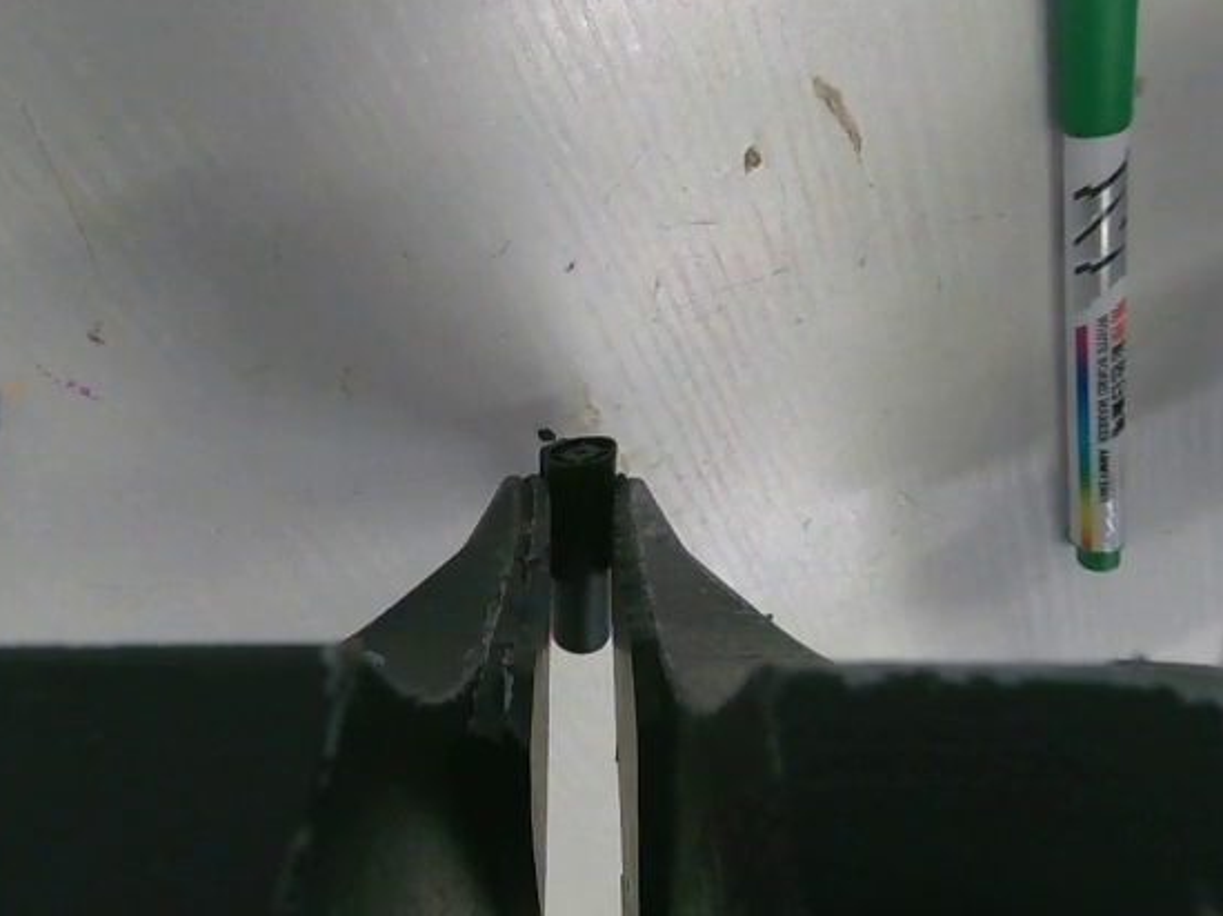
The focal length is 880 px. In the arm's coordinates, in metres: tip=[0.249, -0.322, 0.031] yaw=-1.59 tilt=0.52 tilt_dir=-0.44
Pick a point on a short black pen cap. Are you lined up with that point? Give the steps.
Short black pen cap: at (581, 512)
Going straight down, the gripper lands at: (586, 496)
Error right in the image ~ -0.003 m
Error up in the image ~ 0.004 m
Image right, in the arm's axes = (cos(yaw), sin(yaw)) = (cos(-1.59), sin(-1.59)) = (-0.019, -1.000)
Image up, in the arm's axes = (-sin(yaw), cos(yaw)) = (1.000, -0.019)
Move = error right * image right + error up * image up = -0.003 * (-0.019, -1.000) + 0.004 * (1.000, -0.019) = (0.004, 0.003) m
Goal = tip + move = (0.249, -0.322) + (0.004, 0.003) = (0.253, -0.319) m
Length of the move = sqrt(0.004**2 + 0.003**2) = 0.005 m
Lined up (within 0.02 m)? 0.005 < 0.02, so yes
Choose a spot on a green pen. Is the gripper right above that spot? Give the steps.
Green pen: at (1095, 227)
Going straight down, the gripper lands at: (586, 496)
Error right in the image ~ 0.093 m
Error up in the image ~ 0.041 m
Image right, in the arm's axes = (cos(yaw), sin(yaw)) = (cos(-1.59), sin(-1.59)) = (-0.019, -1.000)
Image up, in the arm's axes = (-sin(yaw), cos(yaw)) = (1.000, -0.019)
Move = error right * image right + error up * image up = 0.093 * (-0.019, -1.000) + 0.041 * (1.000, -0.019) = (0.039, -0.094) m
Goal = tip + move = (0.249, -0.322) + (0.039, -0.094) = (0.288, -0.416) m
Length of the move = sqrt(0.039**2 + (-0.094)**2) = 0.102 m
Lined up (within 0.02 m)? 0.102 >= 0.02, so no
